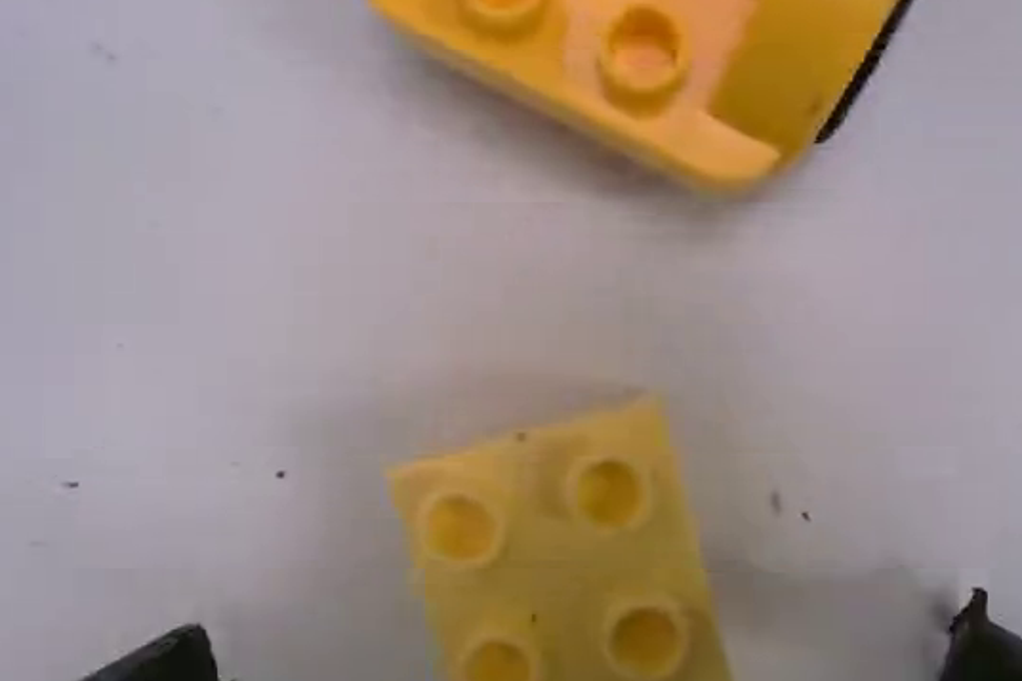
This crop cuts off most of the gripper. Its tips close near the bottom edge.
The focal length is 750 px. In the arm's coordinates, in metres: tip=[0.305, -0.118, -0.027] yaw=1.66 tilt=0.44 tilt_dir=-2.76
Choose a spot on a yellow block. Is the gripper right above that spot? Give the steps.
Yellow block: pixel (559, 571)
Going straight down, the gripper lands at: (582, 662)
Offset right in the image: about -0.001 m
Offset up in the image: about 0.015 m
Image right, in the arm's axes = (cos(yaw), sin(yaw)) = (cos(1.66), sin(1.66)) = (-0.089, 0.996)
Image up, in the arm's axes = (-sin(yaw), cos(yaw)) = (-0.996, -0.089)
Move = offset right * image right + offset up * image up = -0.001 * (-0.089, 0.996) + 0.015 * (-0.996, -0.089) = (-0.015, -0.002) m
Goal = tip + move = (0.305, -0.118) + (-0.015, -0.002) = (0.290, -0.120) m
Length of the move = sqrt((-0.015)^2 + (-0.002)^2) = 0.015 m
Lined up (within 0.02 m)? 0.015 < 0.02, so yes
